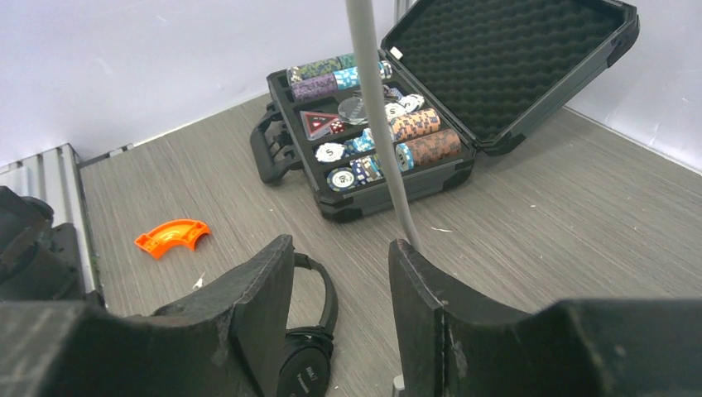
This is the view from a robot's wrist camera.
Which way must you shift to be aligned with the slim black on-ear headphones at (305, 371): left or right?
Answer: Left
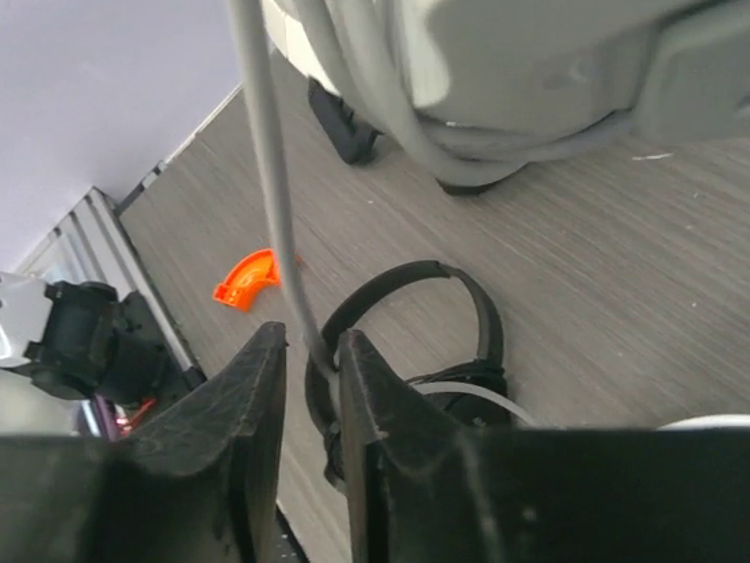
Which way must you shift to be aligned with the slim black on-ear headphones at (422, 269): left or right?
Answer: Right
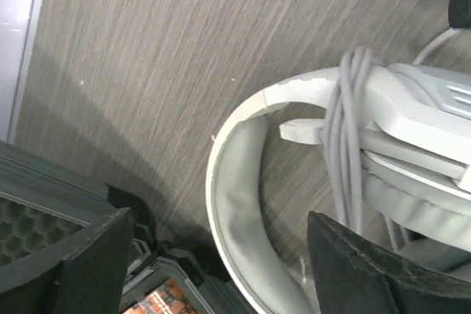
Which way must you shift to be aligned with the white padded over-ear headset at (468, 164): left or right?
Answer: Right
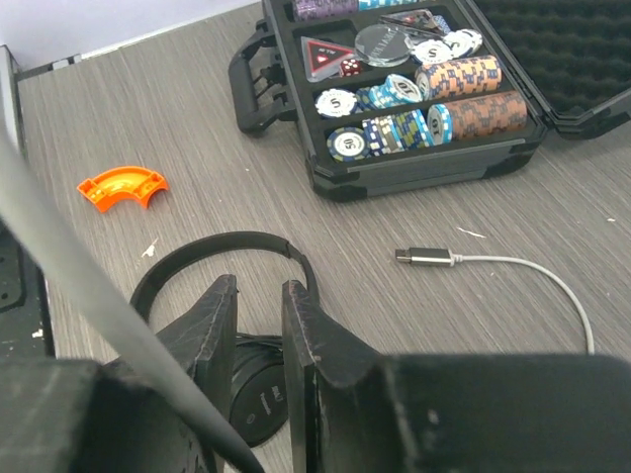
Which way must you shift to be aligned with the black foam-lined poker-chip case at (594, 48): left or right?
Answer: Right
